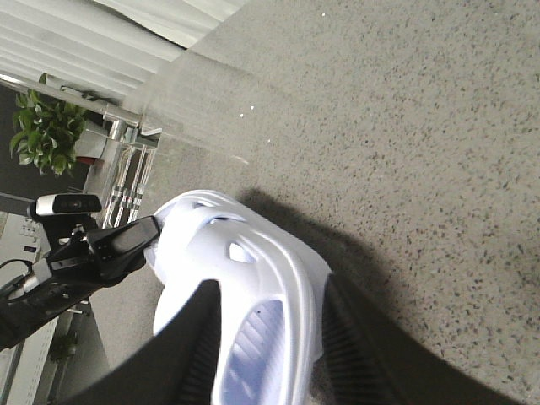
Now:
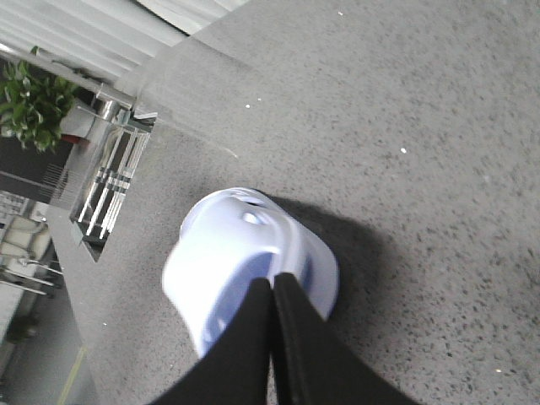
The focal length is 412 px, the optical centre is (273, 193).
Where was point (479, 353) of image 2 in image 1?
[475, 360]
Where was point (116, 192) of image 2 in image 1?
[131, 209]
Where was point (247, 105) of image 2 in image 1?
[241, 114]
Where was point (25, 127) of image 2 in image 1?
[41, 154]
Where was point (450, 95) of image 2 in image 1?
[432, 89]
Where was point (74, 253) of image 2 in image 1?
hidden
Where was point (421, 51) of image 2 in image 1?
[401, 46]
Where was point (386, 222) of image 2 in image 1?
[376, 225]
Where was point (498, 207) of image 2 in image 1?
[485, 203]
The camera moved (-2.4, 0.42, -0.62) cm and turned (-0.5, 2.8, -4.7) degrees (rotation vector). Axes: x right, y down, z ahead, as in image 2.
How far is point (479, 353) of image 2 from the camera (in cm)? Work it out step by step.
Match in image 1: (475, 360)
Lens distortion: small
With the camera's turn undone = (475, 360) rotated by (0.5, -2.8, 4.7) degrees = (436, 367)
Disparity in x = 436 − 479 = -43 px
Pixels from centre = 436 − 273 = 163 px
Depth = (focal length × move right − pixels from centre × move ahead) / disparity = (412 × (-2.4) − 163 × (-0.62)) / (-43) = (-988.8 − (-101.06)) / (-43) = -887.74 / (-43) = 20.6 cm
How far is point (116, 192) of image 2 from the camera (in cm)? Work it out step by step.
Match in image 1: (131, 209)
Lens distortion: small
With the camera's turn undone = (131, 209) rotated by (0.5, -2.8, 4.7) degrees = (107, 193)
Disparity in x = 107 − 116 = -9 px, too small to triangulate
Depth by eye ≈ 101.1 cm
